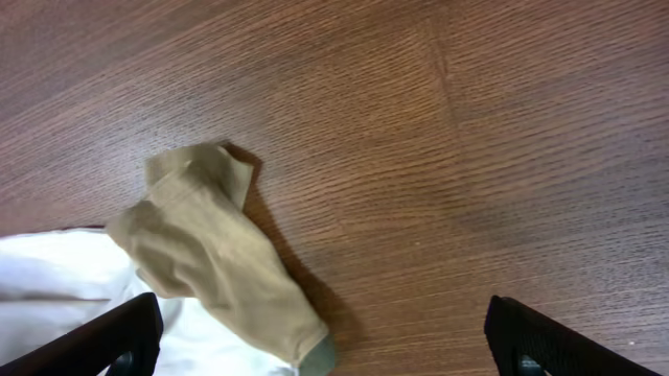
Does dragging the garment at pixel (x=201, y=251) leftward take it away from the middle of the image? yes
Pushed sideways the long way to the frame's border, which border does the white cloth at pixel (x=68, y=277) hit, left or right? right
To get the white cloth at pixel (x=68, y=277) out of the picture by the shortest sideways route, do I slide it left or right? left
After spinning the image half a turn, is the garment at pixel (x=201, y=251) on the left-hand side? no
